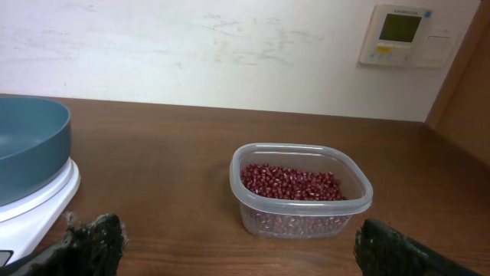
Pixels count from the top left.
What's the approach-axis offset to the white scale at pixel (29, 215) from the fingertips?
13.1 centimeters.

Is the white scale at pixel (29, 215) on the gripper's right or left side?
Left.

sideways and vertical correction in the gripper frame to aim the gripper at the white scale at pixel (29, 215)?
Left by 22.9 centimeters, then down by 11.4 centimeters.

